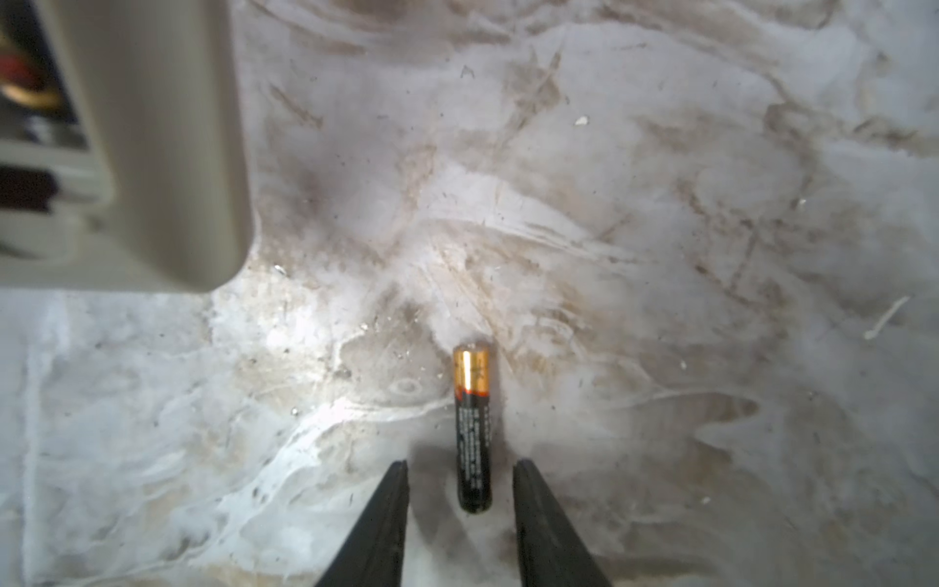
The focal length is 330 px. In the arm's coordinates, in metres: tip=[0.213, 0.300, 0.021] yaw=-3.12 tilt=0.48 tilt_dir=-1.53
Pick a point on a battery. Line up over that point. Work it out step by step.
Battery: pixel (473, 427)
Going straight down, the gripper lands at: (458, 475)
Offset right in the image ≈ 0.005 m
Offset up in the image ≈ 0.013 m
Image right, in the arm's axes = (cos(yaw), sin(yaw)) = (cos(-3.12), sin(-3.12)) = (-1.000, -0.022)
Image up, in the arm's axes = (-sin(yaw), cos(yaw)) = (0.022, -1.000)
Move = offset right · image right + offset up · image up = 0.005 · (-1.000, -0.022) + 0.013 · (0.022, -1.000) = (-0.005, -0.013) m
New position = tip + move = (0.213, 0.300) + (-0.005, -0.013) = (0.208, 0.287) m
Length of the move = √((-0.005)² + (-0.013)²) = 0.014 m
Lined up already (within 0.02 m)? 0.014 < 0.02, so yes
